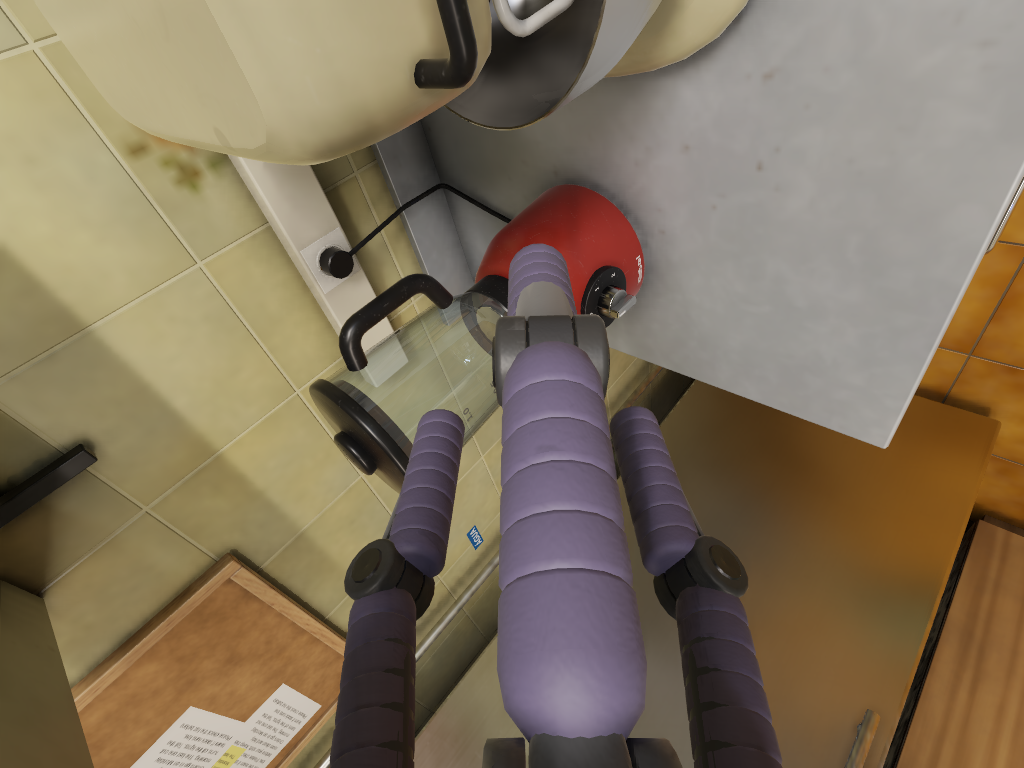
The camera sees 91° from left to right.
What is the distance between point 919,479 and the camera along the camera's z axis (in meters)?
1.220

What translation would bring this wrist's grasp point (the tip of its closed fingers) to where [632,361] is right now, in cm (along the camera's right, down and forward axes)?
(35.4, -7.3, 136.5)

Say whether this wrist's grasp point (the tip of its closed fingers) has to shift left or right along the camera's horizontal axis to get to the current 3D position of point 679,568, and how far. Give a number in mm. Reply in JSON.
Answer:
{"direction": "right", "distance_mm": 29}

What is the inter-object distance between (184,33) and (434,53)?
0.099 meters

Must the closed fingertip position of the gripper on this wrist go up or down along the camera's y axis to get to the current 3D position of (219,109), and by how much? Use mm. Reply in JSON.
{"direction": "up", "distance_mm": 130}

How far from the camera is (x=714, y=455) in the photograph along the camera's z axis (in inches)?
54.78

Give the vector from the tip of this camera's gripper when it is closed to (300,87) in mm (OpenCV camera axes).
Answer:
(-87, -117, 57)

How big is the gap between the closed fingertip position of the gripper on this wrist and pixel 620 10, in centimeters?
23.5

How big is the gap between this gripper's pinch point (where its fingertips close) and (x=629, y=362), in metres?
1.396

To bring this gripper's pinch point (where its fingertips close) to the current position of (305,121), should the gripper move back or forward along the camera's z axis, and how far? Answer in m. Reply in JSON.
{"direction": "forward", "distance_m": 0.067}

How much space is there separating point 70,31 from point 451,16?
28.1cm

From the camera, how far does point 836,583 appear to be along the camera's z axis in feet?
3.619

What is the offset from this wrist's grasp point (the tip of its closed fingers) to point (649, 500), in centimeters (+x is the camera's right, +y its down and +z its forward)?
(2.6, 2.2, -1.3)

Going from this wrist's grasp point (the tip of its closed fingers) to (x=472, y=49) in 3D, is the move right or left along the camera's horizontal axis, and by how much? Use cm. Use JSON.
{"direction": "left", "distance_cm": 2.2}

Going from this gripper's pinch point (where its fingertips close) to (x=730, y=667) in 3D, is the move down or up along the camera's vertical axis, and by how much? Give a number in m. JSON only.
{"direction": "down", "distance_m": 0.045}

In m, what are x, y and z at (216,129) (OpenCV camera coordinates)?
(-0.145, -0.124, 0.244)

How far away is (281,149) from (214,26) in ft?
0.151

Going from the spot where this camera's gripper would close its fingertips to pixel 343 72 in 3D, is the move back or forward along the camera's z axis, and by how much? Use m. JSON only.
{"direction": "forward", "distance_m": 0.059}

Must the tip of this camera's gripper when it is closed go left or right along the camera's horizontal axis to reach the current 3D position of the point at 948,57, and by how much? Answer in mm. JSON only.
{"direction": "right", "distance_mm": 265}

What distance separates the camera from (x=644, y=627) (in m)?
1.127
